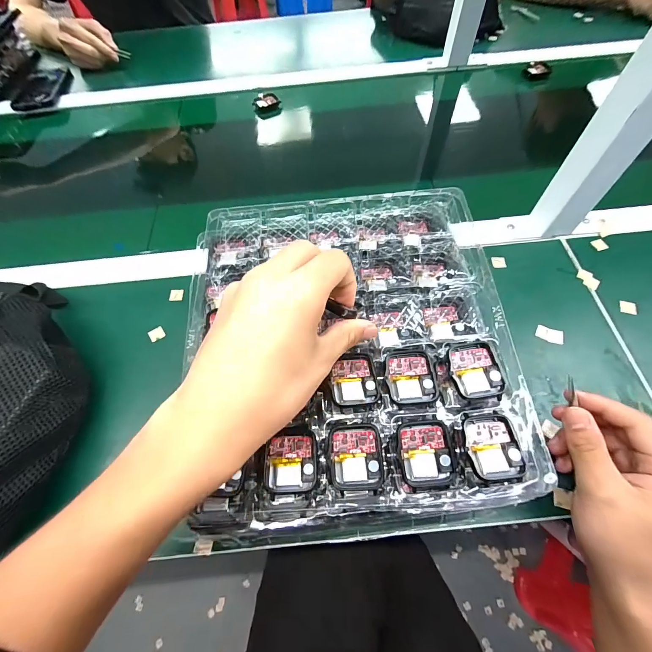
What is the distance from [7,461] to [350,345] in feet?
0.967

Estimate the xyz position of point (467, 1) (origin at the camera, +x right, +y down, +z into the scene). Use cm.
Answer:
(24.0, -55.1, 55.1)

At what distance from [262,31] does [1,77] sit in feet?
1.907

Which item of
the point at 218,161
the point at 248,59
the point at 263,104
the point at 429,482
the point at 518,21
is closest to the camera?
the point at 429,482

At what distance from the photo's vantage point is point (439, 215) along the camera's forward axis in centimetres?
34.3

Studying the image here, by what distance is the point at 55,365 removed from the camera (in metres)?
0.302

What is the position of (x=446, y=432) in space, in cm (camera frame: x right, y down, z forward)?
(8.6, 7.6, 23.1)

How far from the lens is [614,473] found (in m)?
0.230

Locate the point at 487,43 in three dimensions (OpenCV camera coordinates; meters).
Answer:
(0.350, -0.612, 0.702)

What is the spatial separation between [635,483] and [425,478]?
0.479 ft

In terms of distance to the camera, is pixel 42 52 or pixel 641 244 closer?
pixel 641 244

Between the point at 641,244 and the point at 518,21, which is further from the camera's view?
the point at 518,21

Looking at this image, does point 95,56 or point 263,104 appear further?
point 95,56

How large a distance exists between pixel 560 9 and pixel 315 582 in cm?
121.6

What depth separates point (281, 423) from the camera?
17.8 cm

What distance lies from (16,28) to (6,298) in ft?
2.694

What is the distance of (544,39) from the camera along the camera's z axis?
2.294 feet

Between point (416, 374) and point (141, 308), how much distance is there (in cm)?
37.2

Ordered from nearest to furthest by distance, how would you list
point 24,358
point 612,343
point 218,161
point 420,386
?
point 420,386
point 24,358
point 612,343
point 218,161

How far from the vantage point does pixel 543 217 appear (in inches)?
15.69

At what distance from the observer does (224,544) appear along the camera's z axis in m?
0.273

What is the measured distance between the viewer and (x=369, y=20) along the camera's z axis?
2.656 feet

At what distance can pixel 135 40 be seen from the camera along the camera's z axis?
0.703 meters
